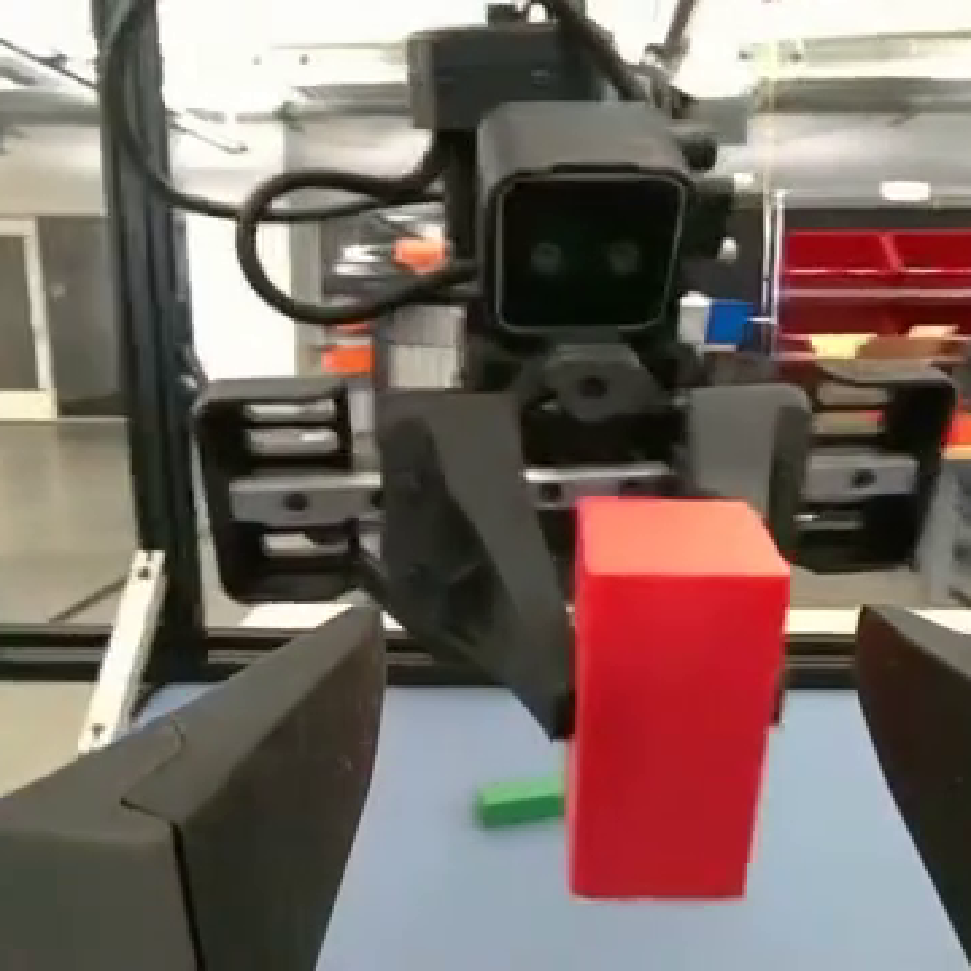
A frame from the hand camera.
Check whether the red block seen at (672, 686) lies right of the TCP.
Yes
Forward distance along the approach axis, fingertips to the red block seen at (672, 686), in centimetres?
1.7 cm
